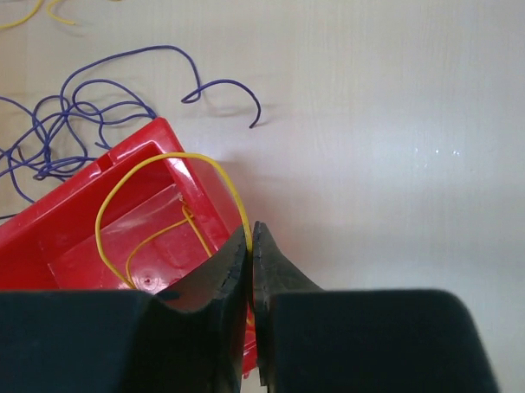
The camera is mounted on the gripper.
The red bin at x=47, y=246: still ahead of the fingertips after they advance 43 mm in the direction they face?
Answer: No
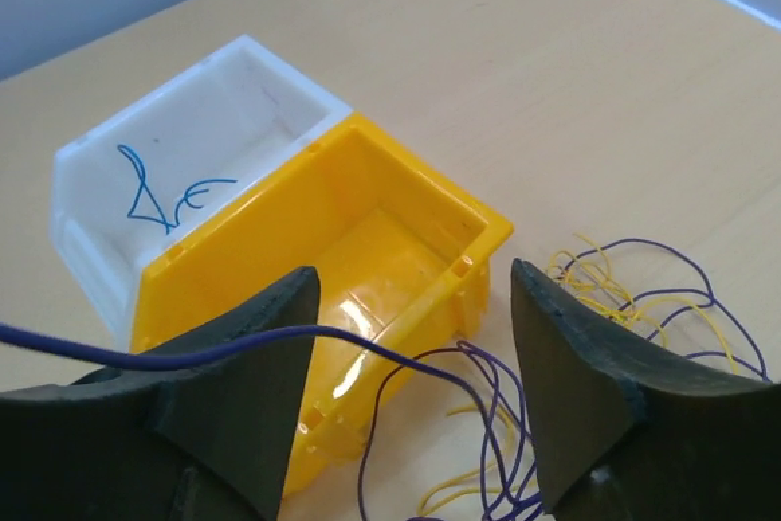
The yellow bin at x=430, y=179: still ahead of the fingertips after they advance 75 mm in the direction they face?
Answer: Yes
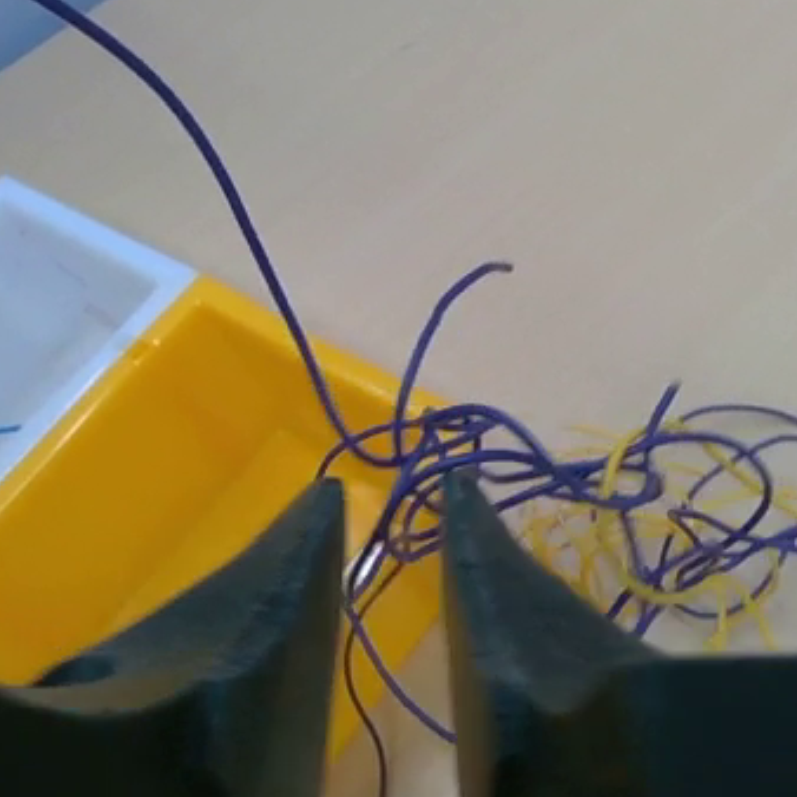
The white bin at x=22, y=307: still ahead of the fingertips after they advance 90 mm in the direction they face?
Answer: Yes
